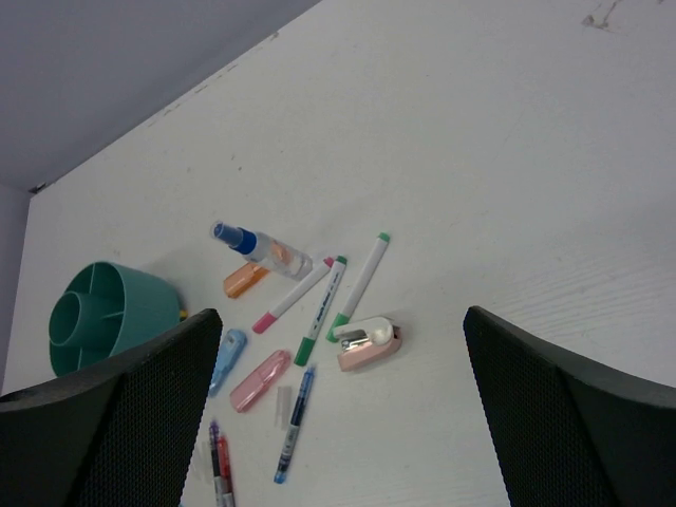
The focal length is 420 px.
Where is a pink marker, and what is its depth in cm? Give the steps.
Pixel: (320, 271)
Opposite edges: (254, 332), (332, 260)
Apparent span = √((332 - 254)² + (332 - 260)²) = 106 px
Actual span ≈ 12.2 cm
Depth = focal length · actual span / apparent span = 420 · 12.2 / 106 = 48.3 cm
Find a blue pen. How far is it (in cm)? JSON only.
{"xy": [292, 435], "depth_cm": 41.5}
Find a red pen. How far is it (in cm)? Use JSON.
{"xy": [224, 458], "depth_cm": 44.6}
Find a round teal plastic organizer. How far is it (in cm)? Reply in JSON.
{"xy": [113, 306], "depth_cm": 49.6}
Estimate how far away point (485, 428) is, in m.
0.337
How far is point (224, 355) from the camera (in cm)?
47.7
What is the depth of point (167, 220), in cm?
62.0
